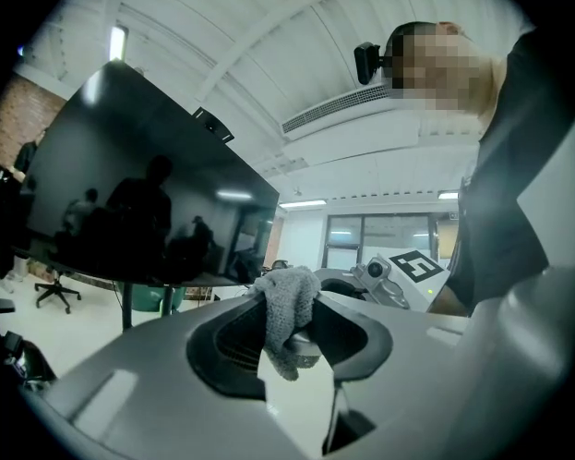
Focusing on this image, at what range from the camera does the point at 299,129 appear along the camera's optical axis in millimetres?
1423

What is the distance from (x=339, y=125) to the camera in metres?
1.229

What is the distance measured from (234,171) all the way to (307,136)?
1.238m

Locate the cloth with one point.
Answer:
(285, 302)

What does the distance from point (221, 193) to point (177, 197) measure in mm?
219

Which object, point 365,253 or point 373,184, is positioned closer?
point 373,184

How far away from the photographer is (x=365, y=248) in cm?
324.6

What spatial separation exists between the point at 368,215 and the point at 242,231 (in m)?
3.583

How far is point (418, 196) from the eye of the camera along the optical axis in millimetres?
2482

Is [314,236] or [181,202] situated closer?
[181,202]

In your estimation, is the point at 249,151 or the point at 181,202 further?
the point at 249,151

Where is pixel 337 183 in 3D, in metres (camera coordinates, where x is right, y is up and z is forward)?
(1.112, 1.040, 2.911)

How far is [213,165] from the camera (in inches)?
23.48

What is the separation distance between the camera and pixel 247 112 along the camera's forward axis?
5.048ft

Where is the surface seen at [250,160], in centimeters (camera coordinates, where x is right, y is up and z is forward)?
(-76.7, 143.6, 264.3)

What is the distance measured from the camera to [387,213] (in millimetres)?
3151

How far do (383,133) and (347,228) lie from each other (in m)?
2.769

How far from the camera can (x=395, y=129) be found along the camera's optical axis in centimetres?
104.0
